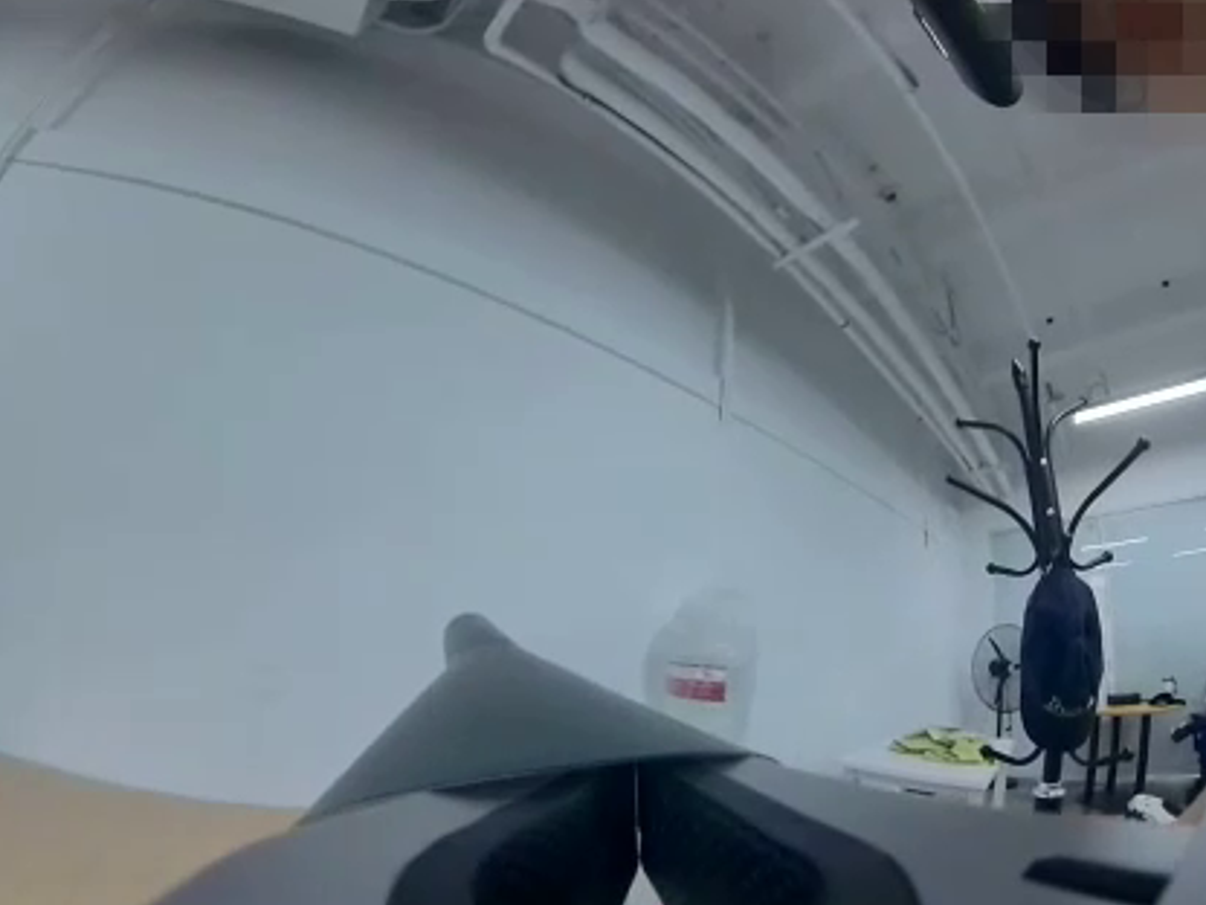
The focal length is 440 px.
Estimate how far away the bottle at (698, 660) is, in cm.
131.2
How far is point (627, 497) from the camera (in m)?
1.391
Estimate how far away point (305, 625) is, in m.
0.824
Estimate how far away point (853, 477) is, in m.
2.385
